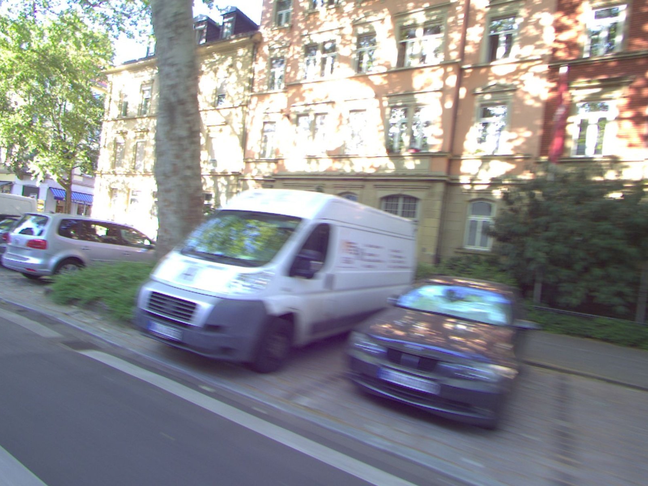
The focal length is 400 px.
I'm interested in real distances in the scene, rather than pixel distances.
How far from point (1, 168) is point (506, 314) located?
47.6 metres

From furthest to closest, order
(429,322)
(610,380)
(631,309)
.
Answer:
(631,309)
(610,380)
(429,322)

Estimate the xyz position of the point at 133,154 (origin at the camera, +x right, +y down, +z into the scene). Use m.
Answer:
(-13.15, -5.85, 27.75)

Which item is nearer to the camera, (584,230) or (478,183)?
(584,230)

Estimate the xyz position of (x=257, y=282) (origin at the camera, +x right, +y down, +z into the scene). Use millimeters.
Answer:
(-815, 465, 4885)

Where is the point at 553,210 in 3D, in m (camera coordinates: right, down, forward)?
(6.18, -0.84, 10.83)

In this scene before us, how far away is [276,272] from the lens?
489 centimetres

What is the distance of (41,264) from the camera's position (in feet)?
28.6

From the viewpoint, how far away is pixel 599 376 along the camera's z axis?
6.83 m

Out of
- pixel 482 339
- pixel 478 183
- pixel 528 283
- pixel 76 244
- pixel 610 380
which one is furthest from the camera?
pixel 478 183

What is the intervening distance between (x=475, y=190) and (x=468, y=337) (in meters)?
12.6

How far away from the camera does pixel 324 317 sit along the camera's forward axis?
579 cm

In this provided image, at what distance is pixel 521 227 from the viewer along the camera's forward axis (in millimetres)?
11780

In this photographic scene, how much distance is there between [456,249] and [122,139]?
24.3 m

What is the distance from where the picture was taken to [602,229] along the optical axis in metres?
10.2

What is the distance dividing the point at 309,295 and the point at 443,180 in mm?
11800

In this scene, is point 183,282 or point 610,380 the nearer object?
point 183,282

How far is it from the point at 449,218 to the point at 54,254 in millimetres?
13375

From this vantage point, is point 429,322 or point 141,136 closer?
point 429,322

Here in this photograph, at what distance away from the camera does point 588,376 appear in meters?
6.80

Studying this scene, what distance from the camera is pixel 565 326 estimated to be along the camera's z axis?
10751 mm

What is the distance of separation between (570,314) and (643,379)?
4173mm

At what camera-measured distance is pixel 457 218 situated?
52.8ft
